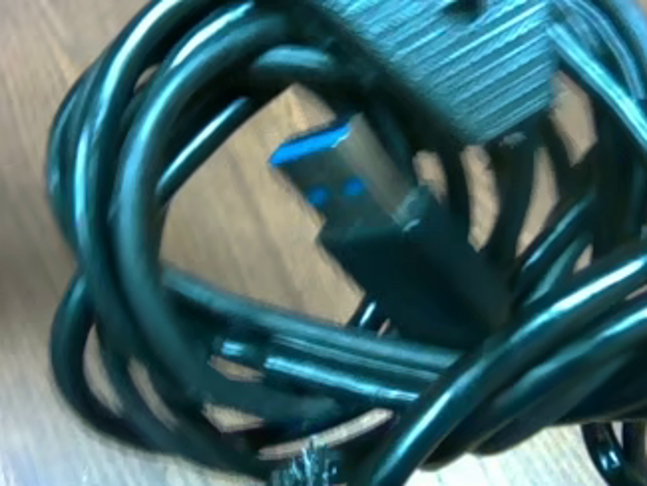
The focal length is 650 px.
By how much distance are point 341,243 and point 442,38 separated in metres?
0.03

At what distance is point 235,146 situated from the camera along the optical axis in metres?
0.54

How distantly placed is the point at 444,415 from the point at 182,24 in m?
0.06

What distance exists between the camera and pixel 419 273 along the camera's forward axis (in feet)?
0.25

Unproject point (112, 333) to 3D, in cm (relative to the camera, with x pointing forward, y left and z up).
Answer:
(8.6, 2.8, -1.2)

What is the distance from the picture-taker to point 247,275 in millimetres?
478

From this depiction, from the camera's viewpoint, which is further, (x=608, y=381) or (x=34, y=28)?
(x=34, y=28)

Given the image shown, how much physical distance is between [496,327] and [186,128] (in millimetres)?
49

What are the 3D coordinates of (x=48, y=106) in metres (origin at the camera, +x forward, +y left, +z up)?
(0.545, 0.226, 0.112)

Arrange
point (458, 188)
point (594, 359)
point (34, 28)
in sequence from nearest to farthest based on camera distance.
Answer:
point (594, 359), point (458, 188), point (34, 28)

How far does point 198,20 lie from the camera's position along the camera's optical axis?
89 millimetres

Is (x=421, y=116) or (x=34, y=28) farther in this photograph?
(x=34, y=28)

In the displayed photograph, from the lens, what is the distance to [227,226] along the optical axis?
1.635 ft

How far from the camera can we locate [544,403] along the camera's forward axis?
79 mm

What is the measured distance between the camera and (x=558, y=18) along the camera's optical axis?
0.292 feet

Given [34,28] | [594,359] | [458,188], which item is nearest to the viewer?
[594,359]

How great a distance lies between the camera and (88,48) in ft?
1.90

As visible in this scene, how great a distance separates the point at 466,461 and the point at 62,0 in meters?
0.53

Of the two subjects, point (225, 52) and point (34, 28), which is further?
point (34, 28)

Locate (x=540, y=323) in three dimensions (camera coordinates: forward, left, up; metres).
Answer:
(0.076, -0.026, -0.010)

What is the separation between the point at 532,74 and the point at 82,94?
0.198 feet

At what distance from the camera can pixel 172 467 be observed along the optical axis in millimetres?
407

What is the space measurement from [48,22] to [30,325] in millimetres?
295
